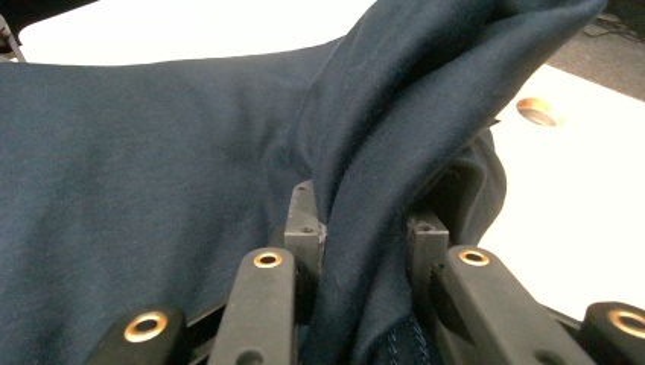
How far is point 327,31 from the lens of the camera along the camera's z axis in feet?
1.41

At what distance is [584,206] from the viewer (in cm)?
27.3

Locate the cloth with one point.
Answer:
(381, 175)

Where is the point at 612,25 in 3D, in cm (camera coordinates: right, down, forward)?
(151.3, -81.9, 171.6)

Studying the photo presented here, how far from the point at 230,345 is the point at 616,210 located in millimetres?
339

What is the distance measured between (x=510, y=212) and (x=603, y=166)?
0.365 feet

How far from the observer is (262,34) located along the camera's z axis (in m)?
0.42

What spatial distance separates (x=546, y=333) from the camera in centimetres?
4.8

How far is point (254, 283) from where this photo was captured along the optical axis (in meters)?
0.06

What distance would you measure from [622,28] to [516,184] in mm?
2112

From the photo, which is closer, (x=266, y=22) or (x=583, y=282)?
(x=583, y=282)

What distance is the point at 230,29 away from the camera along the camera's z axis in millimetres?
431

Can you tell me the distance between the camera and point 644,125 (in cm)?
32.8

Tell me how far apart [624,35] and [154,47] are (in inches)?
86.90

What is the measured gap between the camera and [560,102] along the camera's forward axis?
0.35m

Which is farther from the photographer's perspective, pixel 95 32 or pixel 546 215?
pixel 95 32

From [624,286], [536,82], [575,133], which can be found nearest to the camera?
[624,286]

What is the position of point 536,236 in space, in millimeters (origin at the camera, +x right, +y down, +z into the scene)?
(167, 43, 257)
